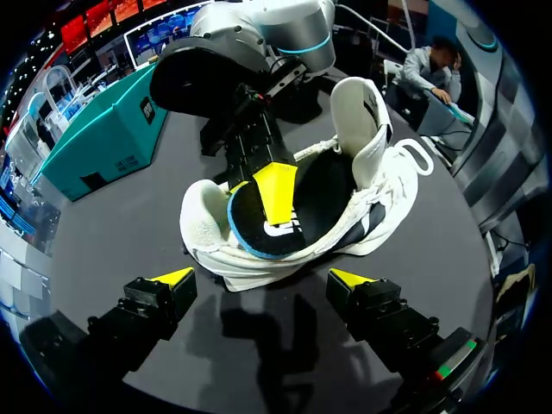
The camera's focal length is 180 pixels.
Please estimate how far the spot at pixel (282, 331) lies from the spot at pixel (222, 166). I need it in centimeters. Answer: Around 23.7 centimeters.
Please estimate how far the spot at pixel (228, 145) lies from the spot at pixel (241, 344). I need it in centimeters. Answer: Around 19.9 centimeters.
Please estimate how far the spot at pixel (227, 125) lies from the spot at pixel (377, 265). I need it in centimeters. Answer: Around 21.8 centimeters.
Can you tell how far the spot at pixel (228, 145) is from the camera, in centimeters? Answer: Around 15.6 centimeters.
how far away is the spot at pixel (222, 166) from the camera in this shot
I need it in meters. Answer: Around 0.269 meters.
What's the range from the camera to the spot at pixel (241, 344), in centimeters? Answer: Around 14.8 centimeters.
